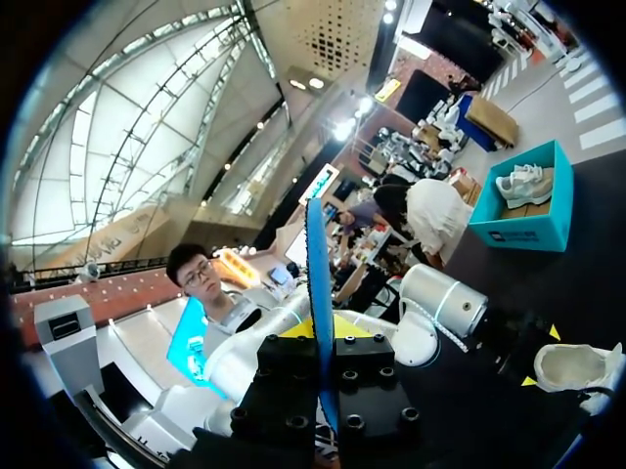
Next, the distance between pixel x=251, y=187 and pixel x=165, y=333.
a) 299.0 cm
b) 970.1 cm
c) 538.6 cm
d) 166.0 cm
c
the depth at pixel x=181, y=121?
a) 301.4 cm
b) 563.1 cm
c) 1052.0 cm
a
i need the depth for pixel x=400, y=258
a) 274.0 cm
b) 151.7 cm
a
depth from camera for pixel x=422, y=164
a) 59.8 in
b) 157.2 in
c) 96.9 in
b
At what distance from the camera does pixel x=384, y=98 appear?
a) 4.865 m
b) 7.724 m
a
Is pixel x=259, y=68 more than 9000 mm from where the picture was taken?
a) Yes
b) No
b
